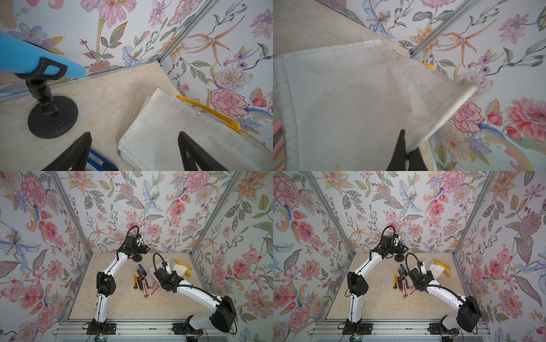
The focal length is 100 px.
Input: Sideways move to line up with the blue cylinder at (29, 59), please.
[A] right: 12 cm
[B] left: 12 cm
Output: [B] left: 12 cm
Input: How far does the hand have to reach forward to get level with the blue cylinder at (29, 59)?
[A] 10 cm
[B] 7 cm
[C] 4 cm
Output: [C] 4 cm
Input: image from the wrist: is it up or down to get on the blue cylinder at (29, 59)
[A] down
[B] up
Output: [B] up
